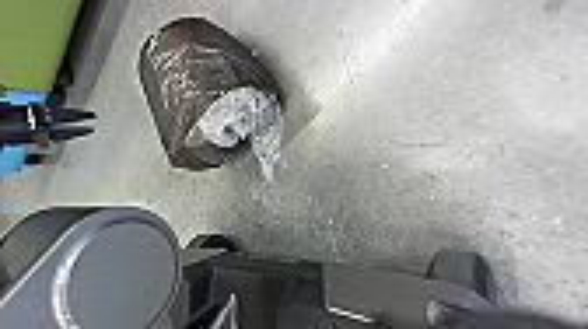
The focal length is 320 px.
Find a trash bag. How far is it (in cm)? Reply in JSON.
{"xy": [211, 89], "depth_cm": 60.5}
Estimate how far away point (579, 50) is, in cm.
43.5
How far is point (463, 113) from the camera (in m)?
0.52
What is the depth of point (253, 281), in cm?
51.3
